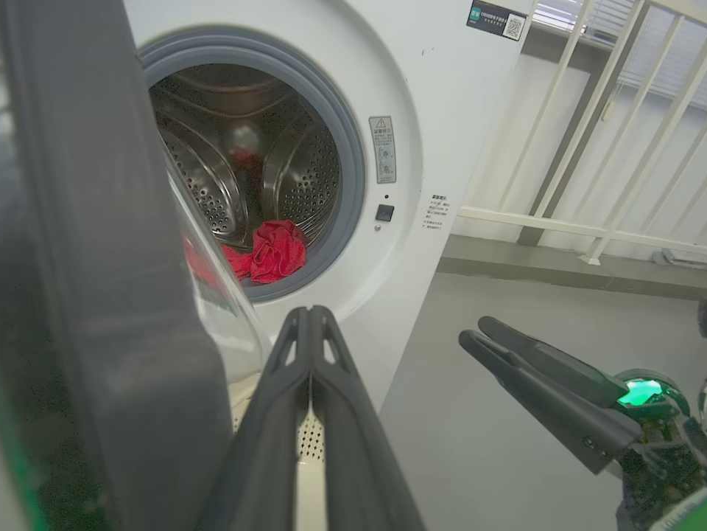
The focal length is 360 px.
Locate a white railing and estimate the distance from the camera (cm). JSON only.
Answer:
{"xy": [610, 147], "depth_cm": 151.5}

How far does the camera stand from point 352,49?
1.291ft

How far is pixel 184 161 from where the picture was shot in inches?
28.93

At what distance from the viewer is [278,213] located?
0.819m

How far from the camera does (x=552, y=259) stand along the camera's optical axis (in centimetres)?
171.9

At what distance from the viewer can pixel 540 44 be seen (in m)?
1.399

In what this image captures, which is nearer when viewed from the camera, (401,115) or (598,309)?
(401,115)

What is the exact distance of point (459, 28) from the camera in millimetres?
395

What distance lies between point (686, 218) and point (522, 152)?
2.661 feet

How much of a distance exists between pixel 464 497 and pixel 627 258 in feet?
5.281

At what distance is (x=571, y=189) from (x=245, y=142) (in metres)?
1.425

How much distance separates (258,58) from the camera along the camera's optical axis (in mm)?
377

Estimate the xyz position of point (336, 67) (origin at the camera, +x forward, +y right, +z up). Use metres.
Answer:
(0.400, -0.019, 0.216)

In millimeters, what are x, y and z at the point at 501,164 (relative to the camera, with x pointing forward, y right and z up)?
(1602, 616, 420)

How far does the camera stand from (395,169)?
1.548 ft

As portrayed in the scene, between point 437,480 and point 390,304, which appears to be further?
point 437,480

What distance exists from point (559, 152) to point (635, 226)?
0.503m

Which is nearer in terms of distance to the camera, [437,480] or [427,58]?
[427,58]
